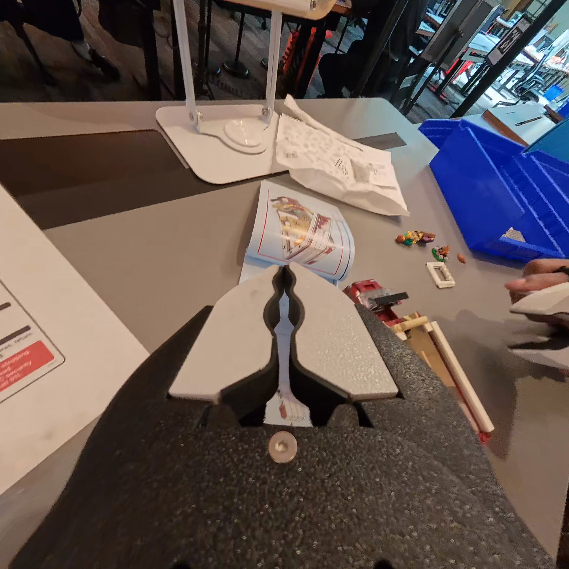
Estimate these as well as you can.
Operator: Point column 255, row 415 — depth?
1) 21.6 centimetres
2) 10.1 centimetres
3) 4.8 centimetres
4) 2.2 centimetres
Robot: 1
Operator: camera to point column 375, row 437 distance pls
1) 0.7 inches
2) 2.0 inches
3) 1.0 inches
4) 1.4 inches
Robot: 2
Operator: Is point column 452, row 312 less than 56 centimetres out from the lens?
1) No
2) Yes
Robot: 2
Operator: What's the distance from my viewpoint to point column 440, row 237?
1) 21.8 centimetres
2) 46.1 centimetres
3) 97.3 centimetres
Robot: 2
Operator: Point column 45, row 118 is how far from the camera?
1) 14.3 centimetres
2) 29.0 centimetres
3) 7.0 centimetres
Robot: 2
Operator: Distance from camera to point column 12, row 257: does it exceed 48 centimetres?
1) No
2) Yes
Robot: 1
